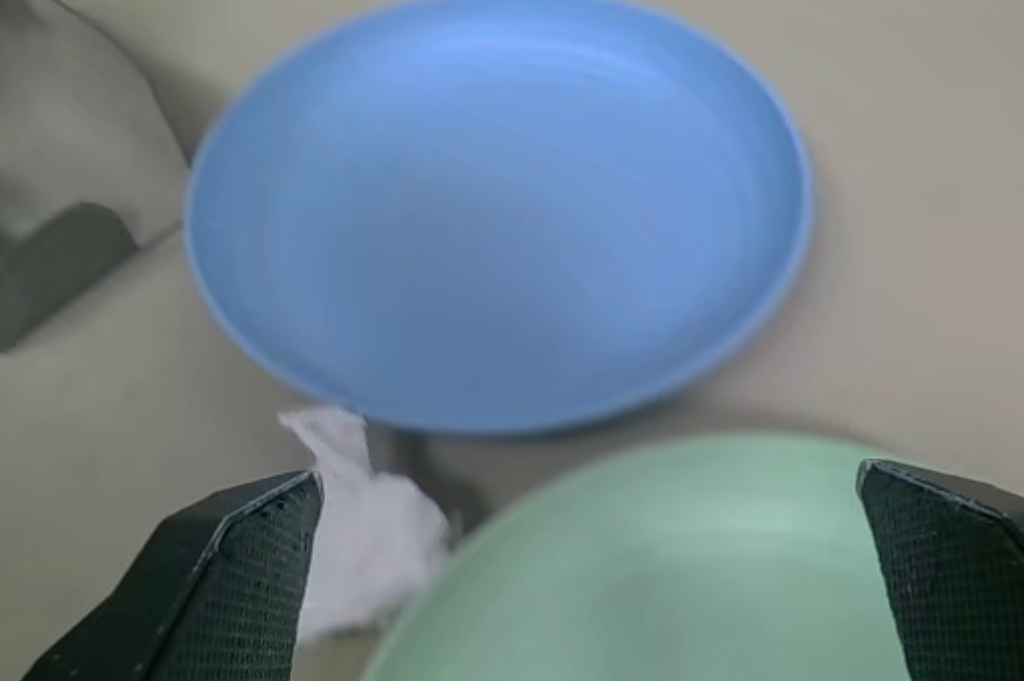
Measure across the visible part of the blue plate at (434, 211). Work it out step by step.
True span: about 18.8 cm
Opposite edges: (189, 211), (810, 211)
Span in the image = 810 - 189 = 621 px
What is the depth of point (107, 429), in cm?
23.7
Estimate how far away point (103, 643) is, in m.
0.06
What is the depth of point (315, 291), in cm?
25.0
